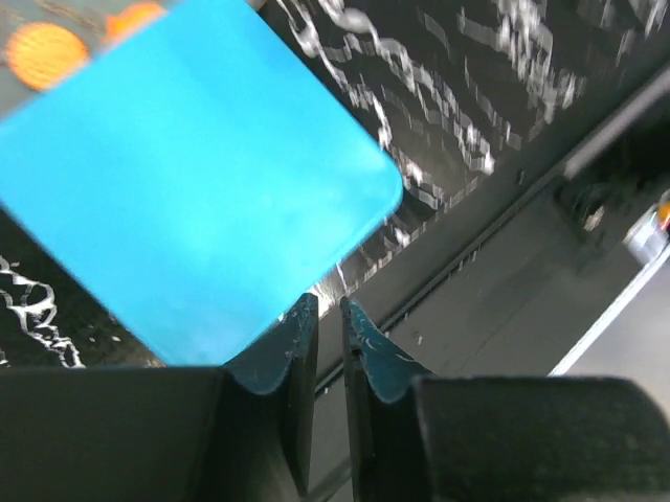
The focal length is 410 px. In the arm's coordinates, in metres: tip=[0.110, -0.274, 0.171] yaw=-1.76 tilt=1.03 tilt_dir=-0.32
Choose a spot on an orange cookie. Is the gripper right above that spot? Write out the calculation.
Orange cookie: at (45, 52)
Where the gripper would land: (288, 311)
Gap right in the image ≈ -0.174 m
Gap up in the image ≈ 0.172 m
Image right, in the arm's axes = (cos(yaw), sin(yaw)) = (cos(-1.76), sin(-1.76)) = (-0.188, -0.982)
Image up, in the arm's axes = (-sin(yaw), cos(yaw)) = (0.982, -0.188)
Move = gap right × image right + gap up × image up = -0.174 × (-0.188, -0.982) + 0.172 × (0.982, -0.188) = (0.202, 0.139) m
Goal = tip + move = (0.110, -0.274) + (0.202, 0.139) = (0.312, -0.135) m
Distance to move = √(0.202² + 0.139²) = 0.245 m
Lined up (within 0.02 m)? 0.245 ≥ 0.02, so no
